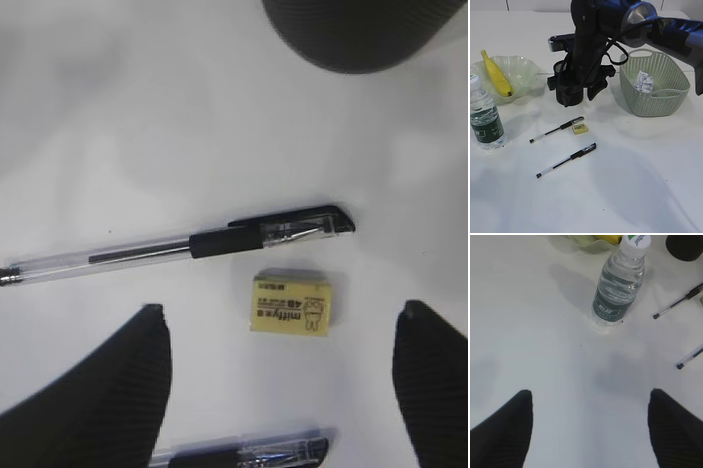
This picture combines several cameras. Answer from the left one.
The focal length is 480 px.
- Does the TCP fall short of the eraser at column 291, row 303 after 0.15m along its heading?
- no
